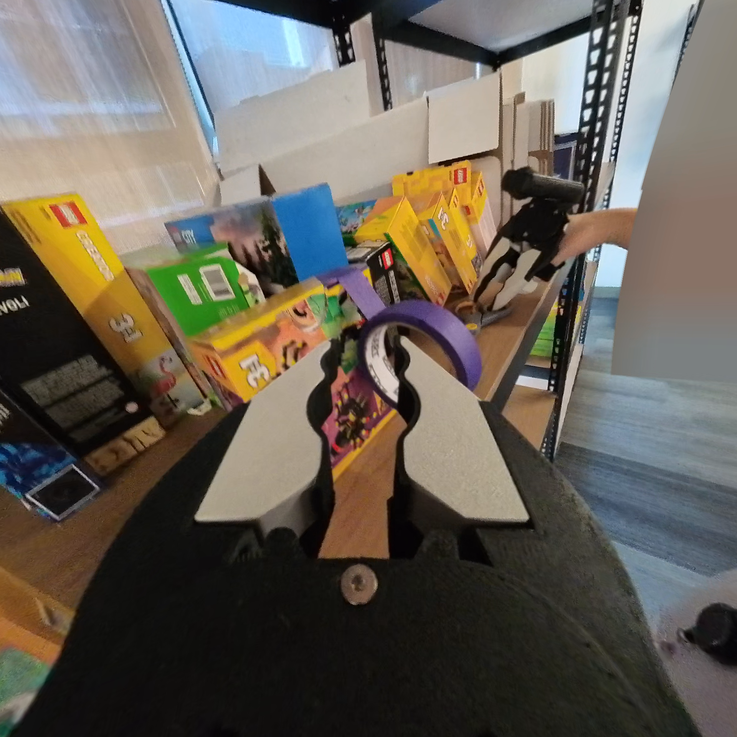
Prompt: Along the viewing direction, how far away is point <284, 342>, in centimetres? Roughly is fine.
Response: Depth: 20cm.

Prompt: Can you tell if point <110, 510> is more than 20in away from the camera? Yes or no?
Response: No

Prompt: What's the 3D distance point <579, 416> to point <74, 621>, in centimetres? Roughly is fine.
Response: About 212cm.

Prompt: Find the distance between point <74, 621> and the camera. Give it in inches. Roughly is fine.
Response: Estimated at 2in.

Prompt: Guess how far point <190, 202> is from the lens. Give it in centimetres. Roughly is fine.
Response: Around 63cm.

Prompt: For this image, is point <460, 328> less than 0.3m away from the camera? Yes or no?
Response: Yes

